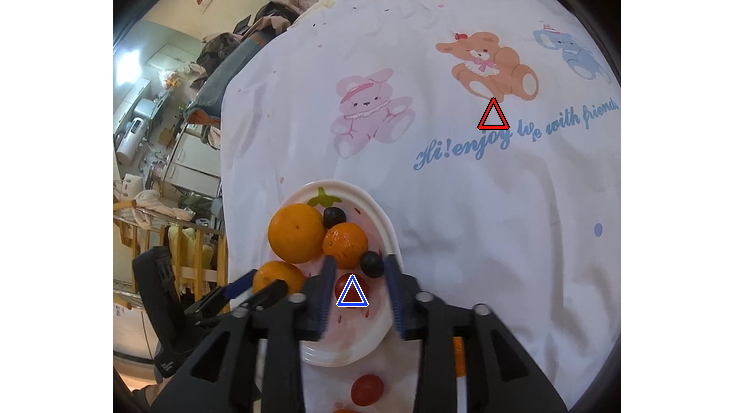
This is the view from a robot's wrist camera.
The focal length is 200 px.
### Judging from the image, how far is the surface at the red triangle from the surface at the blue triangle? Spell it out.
Twenty centimetres

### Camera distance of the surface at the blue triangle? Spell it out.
Sixteen centimetres

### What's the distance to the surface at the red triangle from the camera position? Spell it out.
Thirteen centimetres

